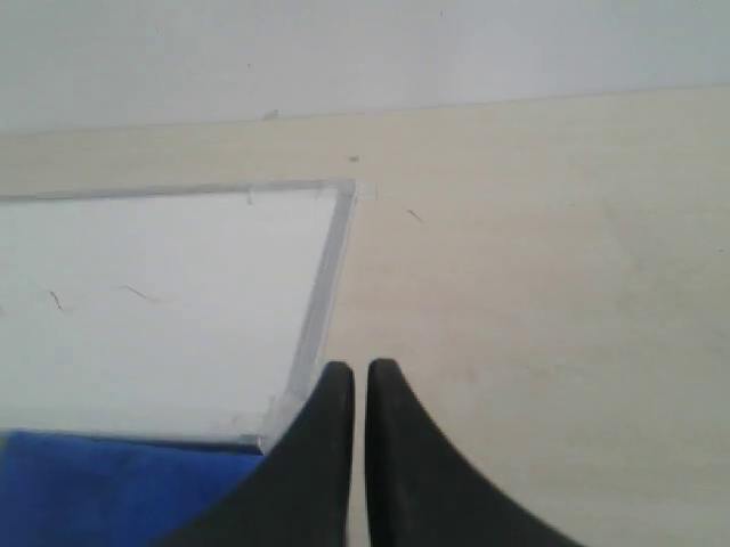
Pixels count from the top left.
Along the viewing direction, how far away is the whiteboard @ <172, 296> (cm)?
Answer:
Around 44.1 cm.
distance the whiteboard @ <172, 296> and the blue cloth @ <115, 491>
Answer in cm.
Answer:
Around 18.9 cm.
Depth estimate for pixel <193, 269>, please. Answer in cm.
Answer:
Around 46.6 cm.
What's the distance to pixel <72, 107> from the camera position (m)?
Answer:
Around 0.725 m.
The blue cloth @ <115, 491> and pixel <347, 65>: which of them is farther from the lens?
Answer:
Pixel <347, 65>.
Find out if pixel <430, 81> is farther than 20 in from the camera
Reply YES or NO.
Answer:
YES.
